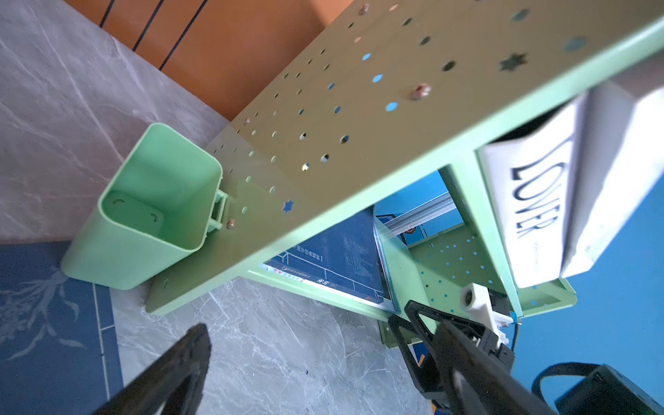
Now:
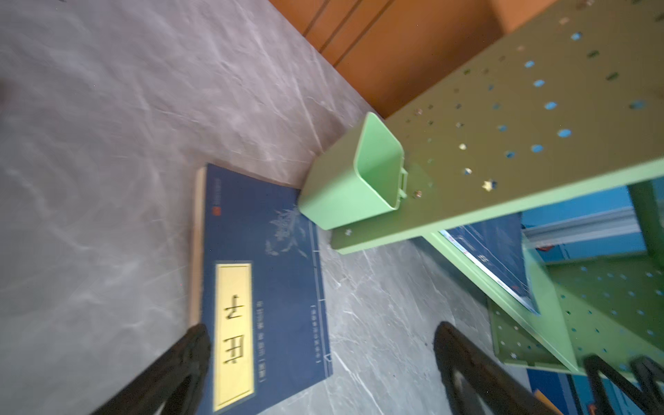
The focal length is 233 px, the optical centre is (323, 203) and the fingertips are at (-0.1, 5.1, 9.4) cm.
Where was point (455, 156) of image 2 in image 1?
[264, 172]
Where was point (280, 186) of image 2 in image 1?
[22, 245]
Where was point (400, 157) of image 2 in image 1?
[218, 177]
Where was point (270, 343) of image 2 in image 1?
out of view
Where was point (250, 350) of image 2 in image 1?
out of view
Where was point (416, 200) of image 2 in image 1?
[231, 231]
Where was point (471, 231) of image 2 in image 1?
[302, 255]
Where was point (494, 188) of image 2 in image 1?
[292, 209]
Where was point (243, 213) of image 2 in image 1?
out of view
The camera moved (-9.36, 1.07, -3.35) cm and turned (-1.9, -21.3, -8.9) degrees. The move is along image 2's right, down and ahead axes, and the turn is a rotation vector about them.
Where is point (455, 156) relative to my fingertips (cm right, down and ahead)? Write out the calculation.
Same point in image 1: (264, 172)
Lens distortion: small
Corrected for the turn = (264, 172) rotated by (1.9, 21.3, 8.9) degrees = (358, 163)
Parallax in x = 358 - 455 = -97 px
Pixels from centre = 358 - 323 = 35 px
Depth = (focal length × move right - pixels from centre × move ahead) / parallax = (233 × (-9.36) - 35 × (-3.35)) / (-97) = (-2180.88 - (-117.25)) / (-97) = -2063.63 / (-97) = 21.3 cm
Right of the camera ≈ 12.2 cm
Down from the camera ≈ -4.0 cm
Offset = (right, down, depth) - fingertips = (12.2, -4.0, 21.3) - (-0.1, 5.1, 9.4) = (12.3, -9.1, 11.9) cm
If I closed now, would that point be between the fingertips? no
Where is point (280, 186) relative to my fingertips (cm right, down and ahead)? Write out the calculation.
Same point in image 1: (22, 245)
Lens distortion: small
Corrected for the turn = (22, 245) rotated by (1.9, 21.3, 8.9) degrees = (182, 198)
Parallax in x = 182 - 280 = -98 px
Pixels from centre = 182 - 323 = -141 px
Depth = (focal length × move right - pixels from centre × move ahead) / parallax = (233 × (-9.36) - (-141) × (-3.35)) / (-98) = (-2180.88 - 472.35) / (-98) = -2653.23 / (-98) = 27.1 cm
Right of the camera = (x - centre x) × depth / focal length = (280 - 323) × 27.1 / 233 = -5.0 cm
Down from the camera = (y - centre y) × depth / focal length = (186 - 203) × 27.1 / 233 = -2.0 cm
Offset = (right, down, depth) - fingertips = (-5.0, -2.0, 27.1) - (-0.1, 5.1, 9.4) = (-4.9, -7.1, 17.7) cm
If I closed now, would that point be between the fingertips? no
